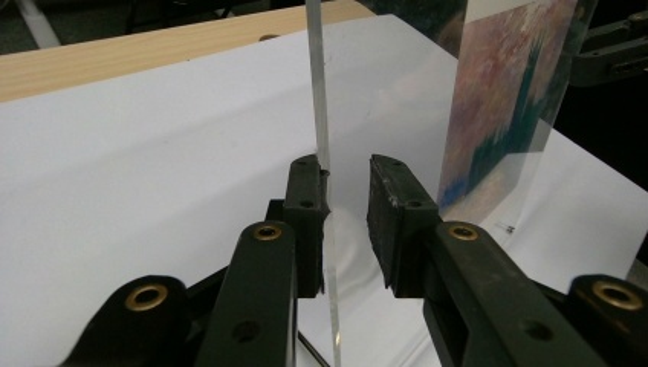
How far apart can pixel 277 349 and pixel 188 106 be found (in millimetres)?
351

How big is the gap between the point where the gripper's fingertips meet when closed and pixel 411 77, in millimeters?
43

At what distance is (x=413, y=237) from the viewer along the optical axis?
0.082m

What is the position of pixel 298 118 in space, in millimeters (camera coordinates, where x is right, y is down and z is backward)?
(-29, -75, -381)

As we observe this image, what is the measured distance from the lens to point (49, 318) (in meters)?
0.214

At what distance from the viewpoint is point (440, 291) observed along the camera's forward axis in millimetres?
75

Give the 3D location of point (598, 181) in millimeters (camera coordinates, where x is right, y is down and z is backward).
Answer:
(375, -4, -450)

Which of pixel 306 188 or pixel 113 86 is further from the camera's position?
pixel 113 86

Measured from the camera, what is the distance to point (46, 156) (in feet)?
0.921

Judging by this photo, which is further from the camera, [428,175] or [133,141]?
[133,141]

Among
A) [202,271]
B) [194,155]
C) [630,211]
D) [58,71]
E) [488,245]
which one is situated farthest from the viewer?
[630,211]

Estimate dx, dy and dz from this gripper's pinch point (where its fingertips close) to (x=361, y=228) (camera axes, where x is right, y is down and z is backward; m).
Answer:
(0.004, 0.015, -0.015)

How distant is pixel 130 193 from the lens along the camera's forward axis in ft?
0.916

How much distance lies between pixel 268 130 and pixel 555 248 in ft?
1.098

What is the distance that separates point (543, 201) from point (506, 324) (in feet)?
1.377

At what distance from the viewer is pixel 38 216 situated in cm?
25.0

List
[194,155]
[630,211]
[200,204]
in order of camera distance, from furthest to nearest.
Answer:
[630,211] > [194,155] > [200,204]

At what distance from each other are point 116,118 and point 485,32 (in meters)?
0.326

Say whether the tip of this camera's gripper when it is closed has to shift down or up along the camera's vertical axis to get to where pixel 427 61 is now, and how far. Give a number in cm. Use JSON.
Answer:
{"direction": "up", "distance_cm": 4.4}

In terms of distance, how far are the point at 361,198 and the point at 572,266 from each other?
1.133ft

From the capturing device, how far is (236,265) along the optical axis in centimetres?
6.4

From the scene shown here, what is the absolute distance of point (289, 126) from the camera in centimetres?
37.0

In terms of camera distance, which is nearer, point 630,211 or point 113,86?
point 113,86

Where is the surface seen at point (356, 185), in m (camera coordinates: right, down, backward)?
(0.011, 0.001, -0.113)

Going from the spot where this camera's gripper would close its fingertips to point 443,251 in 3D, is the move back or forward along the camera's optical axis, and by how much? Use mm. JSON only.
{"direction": "back", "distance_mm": 41}

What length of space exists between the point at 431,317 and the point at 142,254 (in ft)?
0.791

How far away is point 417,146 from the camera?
13.7cm
